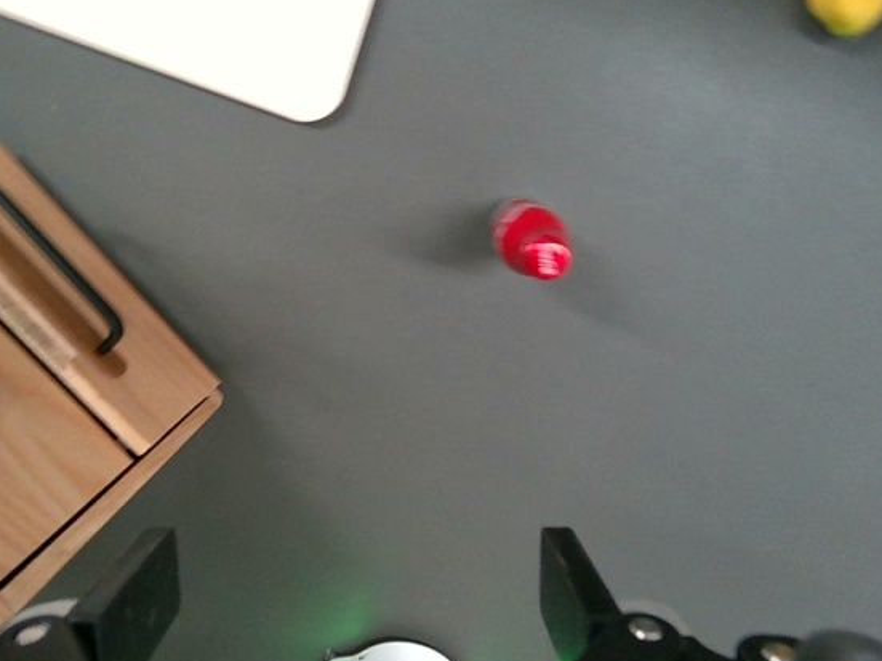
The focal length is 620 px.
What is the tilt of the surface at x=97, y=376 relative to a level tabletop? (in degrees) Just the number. 84
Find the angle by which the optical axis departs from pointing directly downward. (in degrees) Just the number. 16
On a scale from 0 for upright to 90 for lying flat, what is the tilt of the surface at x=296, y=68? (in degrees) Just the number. 89
